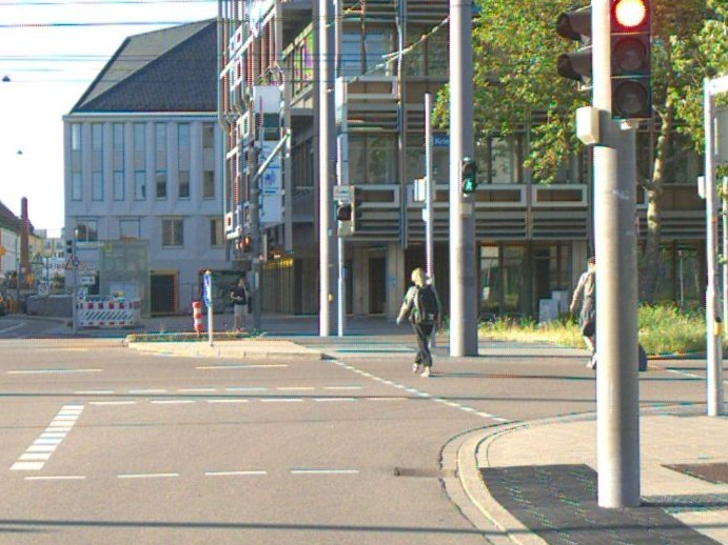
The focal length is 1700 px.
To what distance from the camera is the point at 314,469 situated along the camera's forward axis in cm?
1348

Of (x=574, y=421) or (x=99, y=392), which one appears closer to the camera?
(x=574, y=421)

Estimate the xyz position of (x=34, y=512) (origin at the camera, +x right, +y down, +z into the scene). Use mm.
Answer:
(-2140, 1489, 10939)

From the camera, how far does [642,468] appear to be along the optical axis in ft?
44.4

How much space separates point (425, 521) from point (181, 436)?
6.00m

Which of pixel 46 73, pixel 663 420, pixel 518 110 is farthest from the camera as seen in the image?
pixel 518 110

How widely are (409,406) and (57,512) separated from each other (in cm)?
904

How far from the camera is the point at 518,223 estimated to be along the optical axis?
220 ft

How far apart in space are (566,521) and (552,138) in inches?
2084

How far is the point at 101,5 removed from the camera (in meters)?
34.0

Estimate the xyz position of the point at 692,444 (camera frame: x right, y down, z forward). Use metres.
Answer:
(2.88, 1.45, 15.17)

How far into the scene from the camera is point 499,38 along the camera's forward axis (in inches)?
2261

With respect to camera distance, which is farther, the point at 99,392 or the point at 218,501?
the point at 99,392

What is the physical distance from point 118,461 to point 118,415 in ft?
16.3

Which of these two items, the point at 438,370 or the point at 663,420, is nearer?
the point at 663,420

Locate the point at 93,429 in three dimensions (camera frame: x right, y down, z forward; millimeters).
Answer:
(-2727, 1516, 16999)

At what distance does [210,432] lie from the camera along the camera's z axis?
53.8 ft

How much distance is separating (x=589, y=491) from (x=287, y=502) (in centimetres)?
216

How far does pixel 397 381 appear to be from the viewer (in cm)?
2399

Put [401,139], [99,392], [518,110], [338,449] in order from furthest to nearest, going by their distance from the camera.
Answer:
[401,139] > [518,110] > [99,392] > [338,449]

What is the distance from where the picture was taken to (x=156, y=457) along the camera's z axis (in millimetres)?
14319

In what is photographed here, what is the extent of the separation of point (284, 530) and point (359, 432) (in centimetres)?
648

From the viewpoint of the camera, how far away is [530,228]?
6710cm
